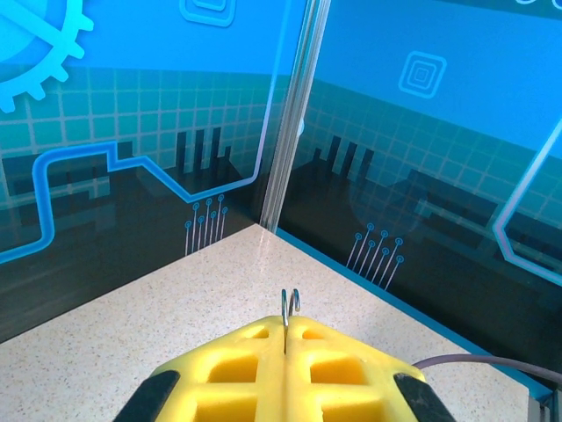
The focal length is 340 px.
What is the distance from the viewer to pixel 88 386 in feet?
1.591

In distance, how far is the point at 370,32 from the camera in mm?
683

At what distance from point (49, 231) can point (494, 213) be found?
765 mm

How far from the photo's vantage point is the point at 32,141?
435 mm

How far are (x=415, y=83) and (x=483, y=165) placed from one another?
203mm

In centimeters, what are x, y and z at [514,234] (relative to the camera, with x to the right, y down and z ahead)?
(43.7, 4.5, 63.5)

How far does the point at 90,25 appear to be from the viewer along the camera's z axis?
426 mm

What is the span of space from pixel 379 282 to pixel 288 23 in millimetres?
623

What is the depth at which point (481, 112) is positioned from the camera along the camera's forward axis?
611 mm

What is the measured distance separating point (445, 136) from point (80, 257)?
27.32 inches

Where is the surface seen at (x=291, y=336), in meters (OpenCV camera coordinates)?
(0.002, 0.028, 0.077)

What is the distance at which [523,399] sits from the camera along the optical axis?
621 mm

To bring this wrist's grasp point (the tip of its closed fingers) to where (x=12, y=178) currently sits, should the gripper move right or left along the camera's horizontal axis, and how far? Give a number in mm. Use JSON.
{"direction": "left", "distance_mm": 347}

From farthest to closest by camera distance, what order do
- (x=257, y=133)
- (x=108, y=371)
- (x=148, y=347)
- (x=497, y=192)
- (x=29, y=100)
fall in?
(x=257, y=133) → (x=497, y=192) → (x=148, y=347) → (x=108, y=371) → (x=29, y=100)

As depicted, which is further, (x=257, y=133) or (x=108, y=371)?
(x=257, y=133)

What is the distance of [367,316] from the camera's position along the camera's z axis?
727 mm

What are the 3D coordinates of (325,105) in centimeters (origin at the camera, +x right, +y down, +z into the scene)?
(10.3, -24.4, 79.0)

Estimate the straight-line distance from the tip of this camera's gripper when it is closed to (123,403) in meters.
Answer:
0.503

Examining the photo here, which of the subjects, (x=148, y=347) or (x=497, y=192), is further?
(x=497, y=192)

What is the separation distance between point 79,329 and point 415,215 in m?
0.677

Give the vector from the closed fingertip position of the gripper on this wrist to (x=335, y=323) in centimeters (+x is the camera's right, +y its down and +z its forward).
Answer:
(11.0, 19.5, 59.7)

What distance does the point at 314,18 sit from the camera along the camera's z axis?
71.6 cm

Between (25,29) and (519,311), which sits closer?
(25,29)

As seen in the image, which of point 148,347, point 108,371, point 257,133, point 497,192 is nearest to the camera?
point 108,371

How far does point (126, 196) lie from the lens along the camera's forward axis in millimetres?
583

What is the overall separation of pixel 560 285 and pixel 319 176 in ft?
1.729

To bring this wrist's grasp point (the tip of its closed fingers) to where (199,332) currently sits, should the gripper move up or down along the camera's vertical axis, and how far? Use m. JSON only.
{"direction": "down", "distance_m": 0.183}
